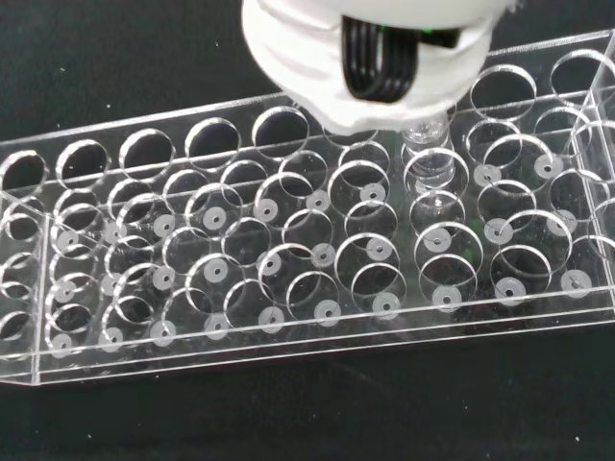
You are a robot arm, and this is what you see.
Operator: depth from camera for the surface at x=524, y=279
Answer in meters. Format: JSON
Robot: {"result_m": 0.231}
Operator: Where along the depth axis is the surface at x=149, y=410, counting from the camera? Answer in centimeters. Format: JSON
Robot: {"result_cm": 24.5}
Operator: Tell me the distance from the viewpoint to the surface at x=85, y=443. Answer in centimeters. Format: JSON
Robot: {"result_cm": 24.6}
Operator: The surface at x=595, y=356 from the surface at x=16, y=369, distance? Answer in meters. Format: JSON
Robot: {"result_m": 0.232}
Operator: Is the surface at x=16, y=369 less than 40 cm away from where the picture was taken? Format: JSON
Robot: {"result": true}
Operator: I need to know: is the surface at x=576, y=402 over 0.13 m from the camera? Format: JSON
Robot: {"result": true}
